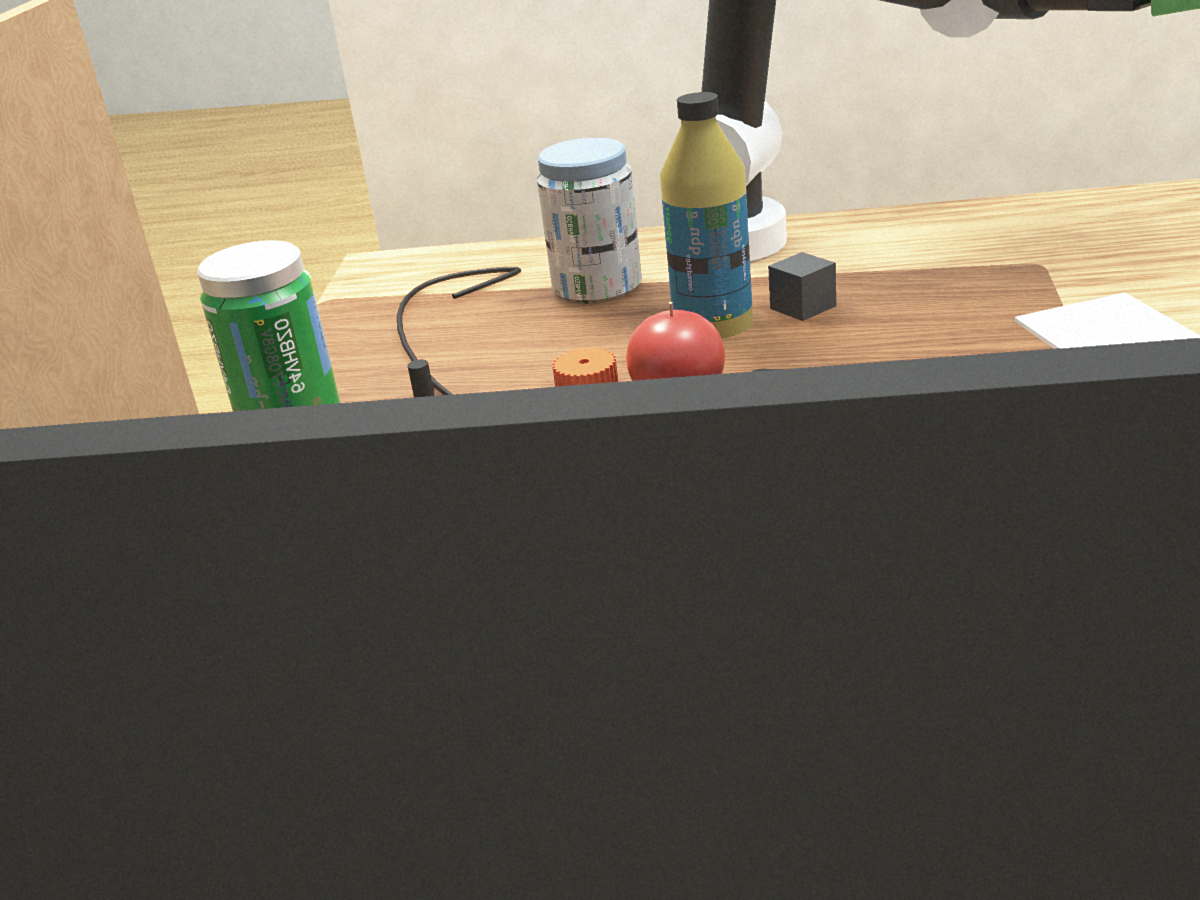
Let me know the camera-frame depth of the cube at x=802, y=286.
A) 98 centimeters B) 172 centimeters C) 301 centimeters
A
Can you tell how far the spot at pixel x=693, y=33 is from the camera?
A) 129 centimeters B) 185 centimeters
A
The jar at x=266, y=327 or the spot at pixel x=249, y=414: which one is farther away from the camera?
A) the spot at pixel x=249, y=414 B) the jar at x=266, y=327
B
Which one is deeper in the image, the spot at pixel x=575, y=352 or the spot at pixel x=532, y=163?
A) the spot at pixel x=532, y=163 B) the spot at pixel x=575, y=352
A
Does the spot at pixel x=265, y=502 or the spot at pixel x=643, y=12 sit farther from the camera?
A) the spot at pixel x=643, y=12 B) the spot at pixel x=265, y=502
A
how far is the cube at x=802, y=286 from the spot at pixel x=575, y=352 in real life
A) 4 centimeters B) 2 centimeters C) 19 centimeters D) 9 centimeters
C
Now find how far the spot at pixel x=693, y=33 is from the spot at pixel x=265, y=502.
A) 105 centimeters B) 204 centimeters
A
